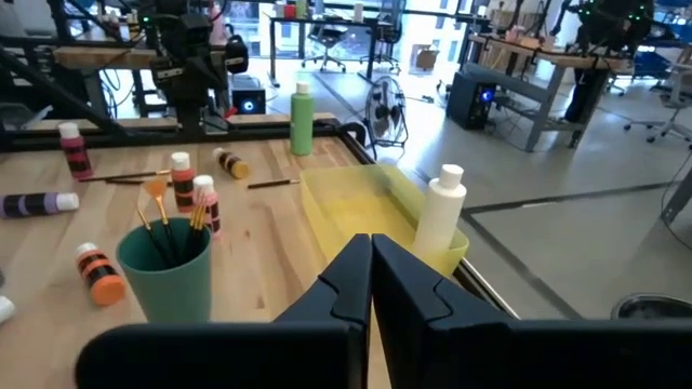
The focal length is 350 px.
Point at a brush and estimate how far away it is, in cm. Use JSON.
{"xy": [162, 172], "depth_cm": 69.0}
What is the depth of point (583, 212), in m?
2.35
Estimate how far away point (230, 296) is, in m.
0.45
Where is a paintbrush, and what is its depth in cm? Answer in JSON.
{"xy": [164, 258], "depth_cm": 37.5}
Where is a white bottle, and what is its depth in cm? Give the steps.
Position in the image: (446, 195)
Opposite edges: (423, 207), (457, 217)
Span in the image = sqrt((457 - 423)**2 + (217 - 207)**2) = 35 px
Real span ~ 4.6 cm
Distance = focal length * real span / span in the image = 350 * 4.6 / 35 = 46.0 cm
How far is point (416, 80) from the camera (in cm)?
497.0
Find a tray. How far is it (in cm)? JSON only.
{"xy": [361, 199], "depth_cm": 67.4}
